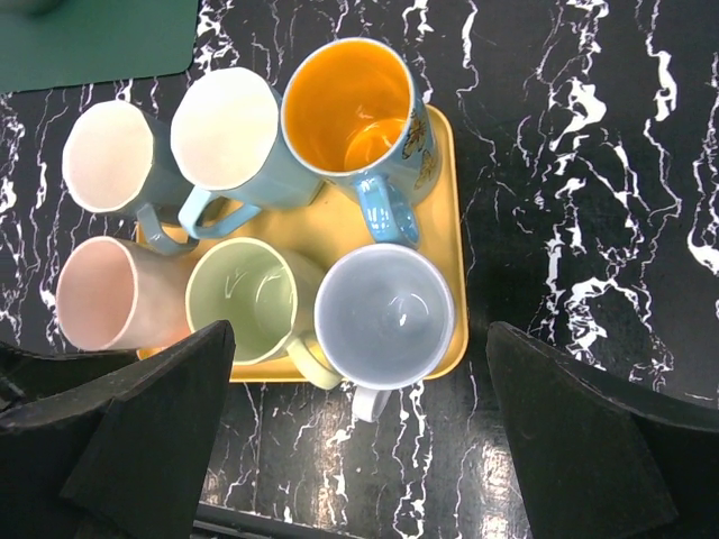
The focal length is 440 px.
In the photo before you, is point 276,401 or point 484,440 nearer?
point 484,440

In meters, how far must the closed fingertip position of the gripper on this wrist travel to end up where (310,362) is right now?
0.148

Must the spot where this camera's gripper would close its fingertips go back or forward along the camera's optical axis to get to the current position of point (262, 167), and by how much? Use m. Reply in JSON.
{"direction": "forward", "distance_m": 0.128}

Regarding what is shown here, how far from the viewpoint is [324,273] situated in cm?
36.2

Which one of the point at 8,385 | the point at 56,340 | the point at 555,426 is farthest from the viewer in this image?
the point at 56,340

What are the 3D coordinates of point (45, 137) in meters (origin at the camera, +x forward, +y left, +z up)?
(0.493, 0.361, 0.155)

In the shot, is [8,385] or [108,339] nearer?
[8,385]

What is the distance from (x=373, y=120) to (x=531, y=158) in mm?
128

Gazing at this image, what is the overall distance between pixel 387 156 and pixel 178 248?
0.573 ft

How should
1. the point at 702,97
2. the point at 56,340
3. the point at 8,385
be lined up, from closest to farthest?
the point at 8,385 < the point at 702,97 < the point at 56,340

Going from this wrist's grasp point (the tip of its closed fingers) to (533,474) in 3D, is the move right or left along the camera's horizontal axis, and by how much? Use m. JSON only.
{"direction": "right", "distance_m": 0.045}

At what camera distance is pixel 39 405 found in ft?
0.267

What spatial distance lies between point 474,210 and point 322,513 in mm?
277

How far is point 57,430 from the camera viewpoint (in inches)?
2.57

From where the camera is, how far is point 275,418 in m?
0.382

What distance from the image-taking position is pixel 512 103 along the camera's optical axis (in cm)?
34.6

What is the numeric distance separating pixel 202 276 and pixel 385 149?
0.178m

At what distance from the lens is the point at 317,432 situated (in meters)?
0.369

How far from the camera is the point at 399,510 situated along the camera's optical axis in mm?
344

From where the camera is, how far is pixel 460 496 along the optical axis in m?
0.332

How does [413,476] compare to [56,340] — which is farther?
[56,340]

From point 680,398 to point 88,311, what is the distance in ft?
1.455

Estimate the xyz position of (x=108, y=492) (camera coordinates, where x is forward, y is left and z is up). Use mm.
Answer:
(78, 46, -39)

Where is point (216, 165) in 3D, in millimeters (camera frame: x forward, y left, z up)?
(288, 97, 71)

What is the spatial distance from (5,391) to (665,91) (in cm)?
47.3

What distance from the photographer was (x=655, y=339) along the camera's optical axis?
30.4 centimetres

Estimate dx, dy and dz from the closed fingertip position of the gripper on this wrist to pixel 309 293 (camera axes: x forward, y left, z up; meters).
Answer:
(0.154, 0.036, 0.006)
